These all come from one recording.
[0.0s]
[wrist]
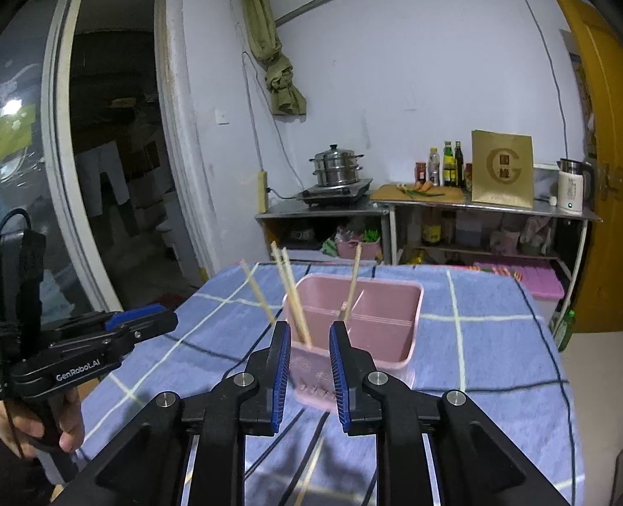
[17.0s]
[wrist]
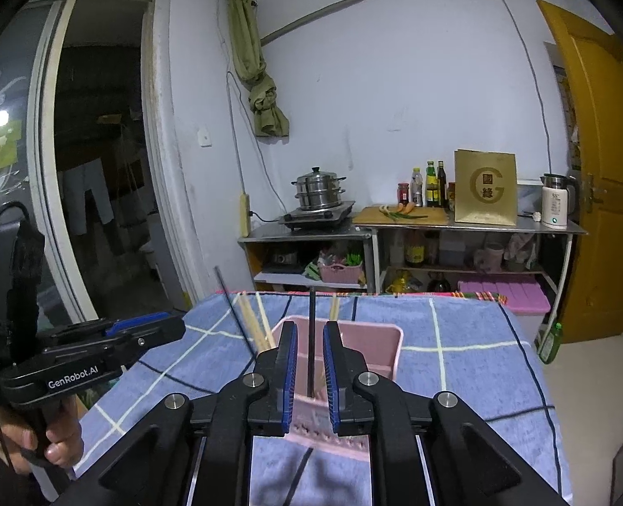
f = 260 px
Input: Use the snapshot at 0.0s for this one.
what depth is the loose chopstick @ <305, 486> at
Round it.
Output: About 18 cm.
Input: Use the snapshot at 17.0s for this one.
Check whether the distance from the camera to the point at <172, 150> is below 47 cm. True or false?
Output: false
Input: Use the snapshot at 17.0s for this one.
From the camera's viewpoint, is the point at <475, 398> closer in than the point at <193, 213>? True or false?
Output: true
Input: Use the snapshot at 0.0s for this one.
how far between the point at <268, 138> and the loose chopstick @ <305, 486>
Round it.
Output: The distance is about 161 cm.
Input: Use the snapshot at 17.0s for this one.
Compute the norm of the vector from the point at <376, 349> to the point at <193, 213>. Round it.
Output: About 113 cm, straight-line.
